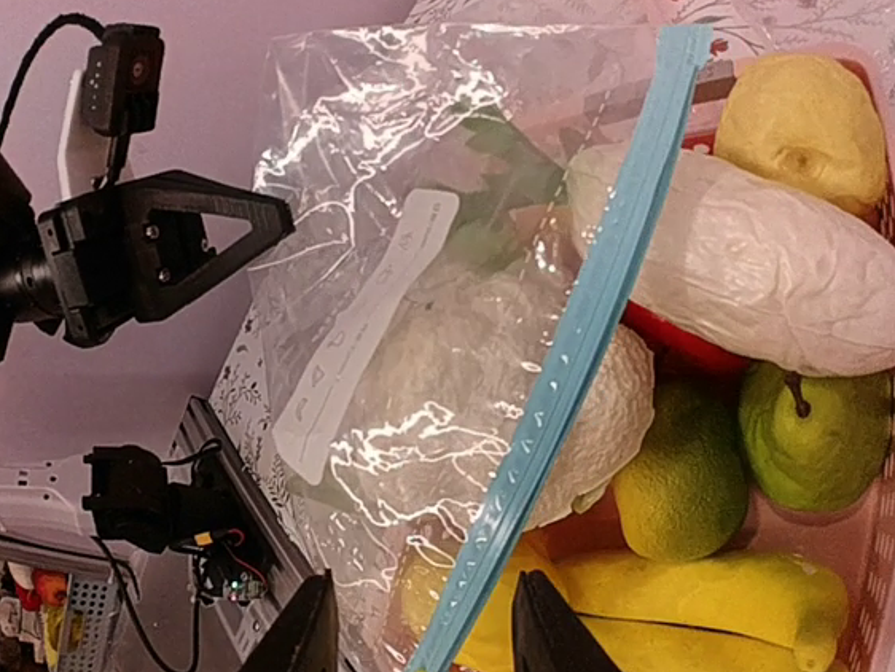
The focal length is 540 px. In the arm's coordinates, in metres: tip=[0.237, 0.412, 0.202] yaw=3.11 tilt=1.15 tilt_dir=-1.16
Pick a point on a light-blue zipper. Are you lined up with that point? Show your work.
Light-blue zipper: at (607, 279)
Where the gripper would land if lowered vertically: (684, 572)
Offset right in the picture ≈ 0.034 m (as if seen from straight overhead; perspective puts the point's pixel left of the landing spot)
Offset up in the picture ≈ 0.070 m
Picture right, in the arm's axes = (cos(yaw), sin(yaw)) = (cos(3.11), sin(3.11)) = (-1.000, 0.032)
Picture up, in the arm's axes = (-sin(yaw), cos(yaw)) = (-0.032, -1.000)
Move = offset right × picture right + offset up × picture up = 0.034 × (-1.000, 0.032) + 0.070 × (-0.032, -1.000) = (-0.036, -0.069) m
New position = tip + move = (0.237, 0.412) + (-0.036, -0.069) = (0.201, 0.343) m
Length of the move = √((-0.036)² + (-0.069)²) = 0.078 m
Lined up (within 0.02 m)? 0.078 ≥ 0.02, so no
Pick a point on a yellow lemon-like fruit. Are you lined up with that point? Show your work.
Yellow lemon-like fruit: at (801, 121)
Where the gripper would land if lowered vertically: (684, 572)
Offset right in the picture ≈ 0.102 m
Offset up in the picture ≈ 0.117 m
Picture right, in the arm's axes = (cos(yaw), sin(yaw)) = (cos(3.11), sin(3.11)) = (-1.000, 0.032)
Picture up, in the arm's axes = (-sin(yaw), cos(yaw)) = (-0.032, -1.000)
Move = offset right × picture right + offset up × picture up = 0.102 × (-1.000, 0.032) + 0.117 × (-0.032, -1.000) = (-0.106, -0.114) m
New position = tip + move = (0.237, 0.412) + (-0.106, -0.114) = (0.131, 0.298) m
Length of the move = √((-0.106)² + (-0.114)²) = 0.156 m
Lined up (within 0.02 m)? 0.156 ≥ 0.02, so no
